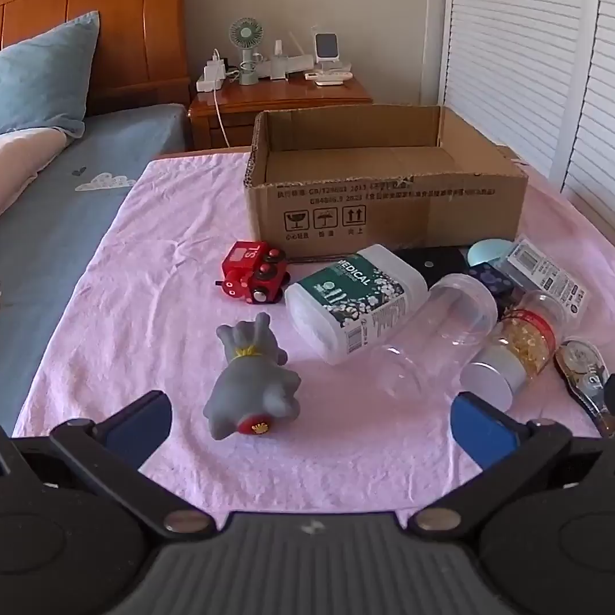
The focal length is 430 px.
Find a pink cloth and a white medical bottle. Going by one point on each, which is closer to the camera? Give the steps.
Pink cloth: pixel (145, 310), depth ≈ 34.0 cm
White medical bottle: pixel (350, 305), depth ≈ 27.9 cm
Comparison: 27.9 < 34.0
Answer: white medical bottle
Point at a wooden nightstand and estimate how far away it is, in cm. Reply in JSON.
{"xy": [241, 103], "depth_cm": 99.8}
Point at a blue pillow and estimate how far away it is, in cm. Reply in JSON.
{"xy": [30, 85], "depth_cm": 82.7}
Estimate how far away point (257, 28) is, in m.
1.056
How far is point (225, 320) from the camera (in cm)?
33.0
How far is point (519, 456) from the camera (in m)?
0.075
